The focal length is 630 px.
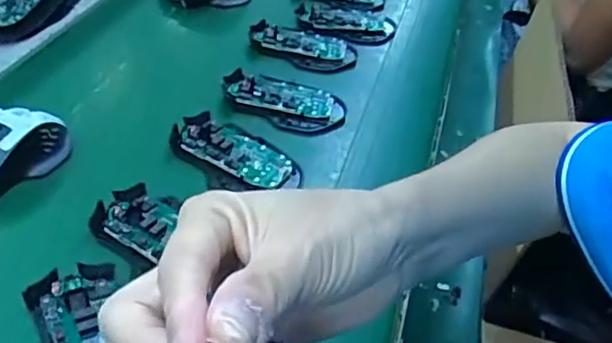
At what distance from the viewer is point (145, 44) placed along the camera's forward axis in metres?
0.705

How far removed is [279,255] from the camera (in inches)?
7.93

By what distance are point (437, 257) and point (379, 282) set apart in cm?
5.7

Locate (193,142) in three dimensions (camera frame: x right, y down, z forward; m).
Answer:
(-0.092, -0.024, 0.511)

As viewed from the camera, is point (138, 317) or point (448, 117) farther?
point (448, 117)

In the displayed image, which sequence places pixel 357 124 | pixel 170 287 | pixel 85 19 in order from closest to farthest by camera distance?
pixel 170 287
pixel 357 124
pixel 85 19

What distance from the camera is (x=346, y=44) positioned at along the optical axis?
2.267 ft

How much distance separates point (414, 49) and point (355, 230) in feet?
1.768

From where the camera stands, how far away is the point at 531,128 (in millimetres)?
391

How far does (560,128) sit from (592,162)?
0.153ft

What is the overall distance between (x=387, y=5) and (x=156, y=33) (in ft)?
0.964

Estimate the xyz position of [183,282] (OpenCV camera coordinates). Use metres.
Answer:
(-0.035, 0.031, 0.175)

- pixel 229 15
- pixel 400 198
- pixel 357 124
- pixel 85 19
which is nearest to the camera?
pixel 400 198

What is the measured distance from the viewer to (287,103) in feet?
1.899

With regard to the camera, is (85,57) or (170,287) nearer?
(170,287)

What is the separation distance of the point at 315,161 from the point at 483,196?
23.4 centimetres

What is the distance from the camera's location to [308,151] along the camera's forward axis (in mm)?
553

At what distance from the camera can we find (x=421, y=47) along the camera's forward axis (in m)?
0.736

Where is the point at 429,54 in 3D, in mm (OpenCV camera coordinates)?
(144, -136, 731)

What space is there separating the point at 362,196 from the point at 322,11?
21.25 inches

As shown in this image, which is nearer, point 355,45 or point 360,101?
point 360,101

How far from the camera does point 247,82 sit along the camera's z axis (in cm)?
57.7

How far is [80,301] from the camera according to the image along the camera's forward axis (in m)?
0.384
